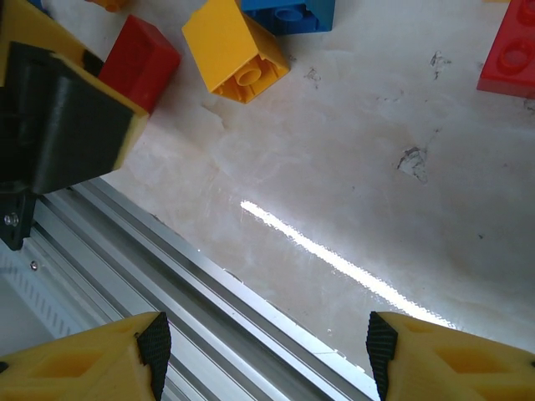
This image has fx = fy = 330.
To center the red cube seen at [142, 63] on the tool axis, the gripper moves 0.073 m to the left and 0.064 m up.
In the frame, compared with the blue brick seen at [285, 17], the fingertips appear lower.
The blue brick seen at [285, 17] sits 0.130 m from the gripper's fingertips.
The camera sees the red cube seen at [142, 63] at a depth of 0.190 m.
